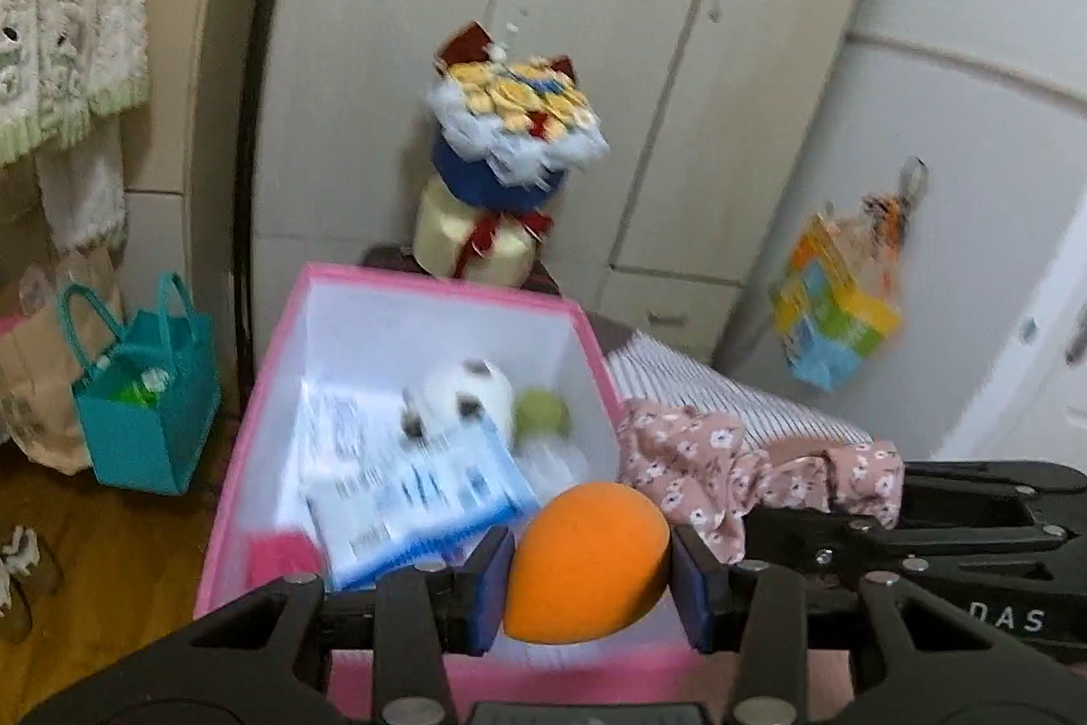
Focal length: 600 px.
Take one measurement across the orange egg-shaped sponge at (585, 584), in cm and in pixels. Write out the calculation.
True span ≈ 4.0 cm
Edges: (583, 642), (591, 482)
Apparent span = √((591 - 583)² + (642 - 482)²) = 160 px
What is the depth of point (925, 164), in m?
0.850
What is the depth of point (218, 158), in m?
0.996
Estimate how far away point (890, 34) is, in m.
0.909
